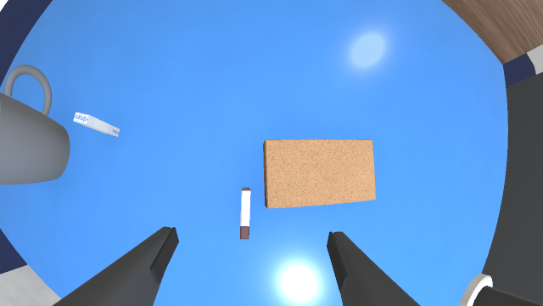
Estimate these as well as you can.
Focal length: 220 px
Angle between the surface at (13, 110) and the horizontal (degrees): 89
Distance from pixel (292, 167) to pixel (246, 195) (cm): 5.1
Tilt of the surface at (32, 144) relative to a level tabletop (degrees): 88
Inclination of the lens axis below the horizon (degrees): 80
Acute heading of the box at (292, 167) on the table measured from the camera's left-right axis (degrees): 2
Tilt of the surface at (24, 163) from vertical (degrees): 2
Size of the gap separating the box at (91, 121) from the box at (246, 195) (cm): 13.7
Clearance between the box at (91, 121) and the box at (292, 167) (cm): 14.7
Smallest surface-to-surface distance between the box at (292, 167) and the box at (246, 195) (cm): 1.4
